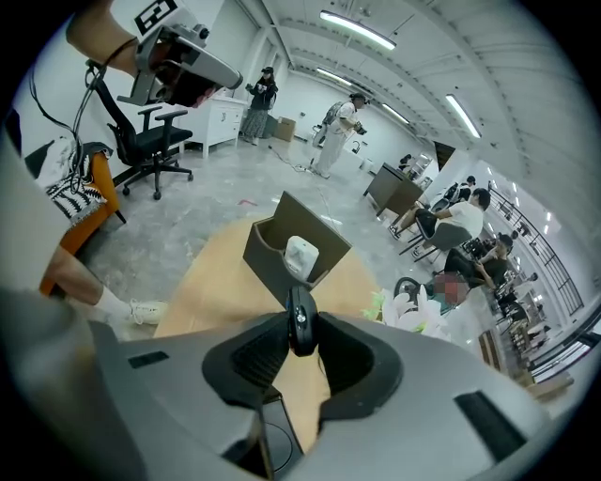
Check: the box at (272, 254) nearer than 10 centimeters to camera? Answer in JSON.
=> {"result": false}
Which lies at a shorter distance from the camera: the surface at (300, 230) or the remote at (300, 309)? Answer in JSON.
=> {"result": "remote at (300, 309)"}
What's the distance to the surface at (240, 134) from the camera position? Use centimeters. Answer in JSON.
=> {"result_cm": 275.3}
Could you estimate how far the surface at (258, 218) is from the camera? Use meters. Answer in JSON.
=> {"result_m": 0.427}
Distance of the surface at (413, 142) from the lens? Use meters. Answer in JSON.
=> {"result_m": 4.213}
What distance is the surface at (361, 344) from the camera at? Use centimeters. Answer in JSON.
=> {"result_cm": 6.2}
